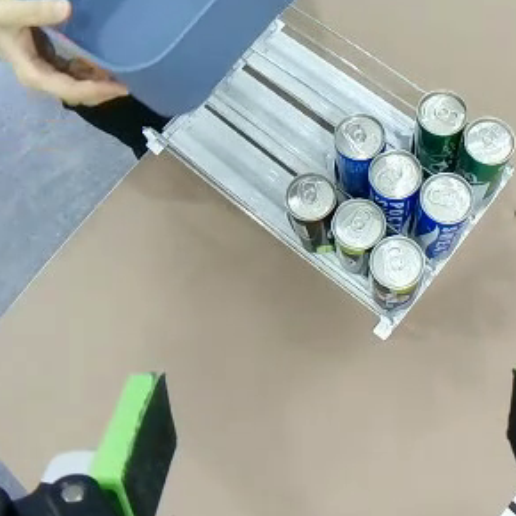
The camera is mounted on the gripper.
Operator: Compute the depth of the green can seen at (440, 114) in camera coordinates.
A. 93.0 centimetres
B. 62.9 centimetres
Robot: B
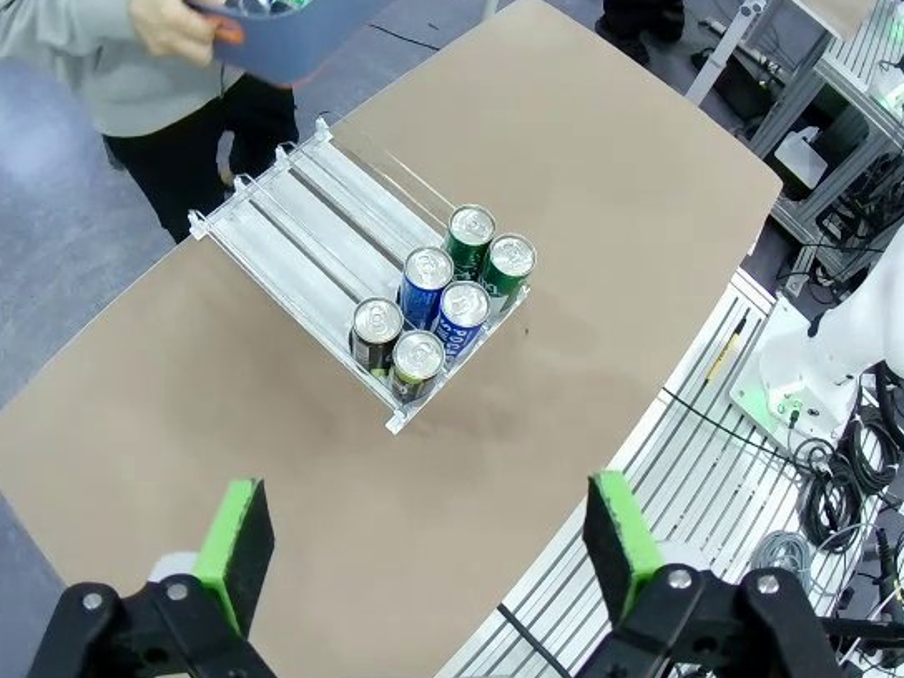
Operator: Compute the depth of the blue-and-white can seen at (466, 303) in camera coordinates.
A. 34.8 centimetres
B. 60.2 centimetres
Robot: B
